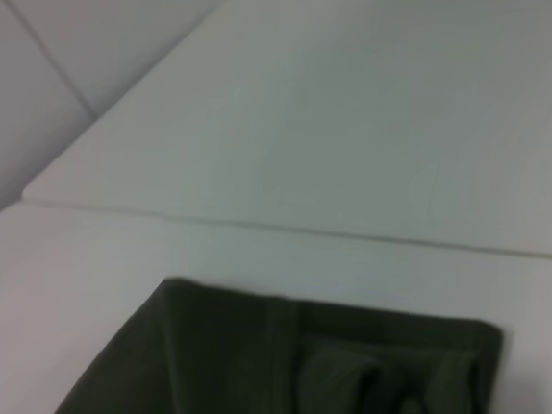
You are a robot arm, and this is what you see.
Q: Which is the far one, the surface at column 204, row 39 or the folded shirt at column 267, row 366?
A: surface at column 204, row 39
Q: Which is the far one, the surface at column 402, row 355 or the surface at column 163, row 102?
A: surface at column 163, row 102
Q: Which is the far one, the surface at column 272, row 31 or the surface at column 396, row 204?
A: surface at column 272, row 31
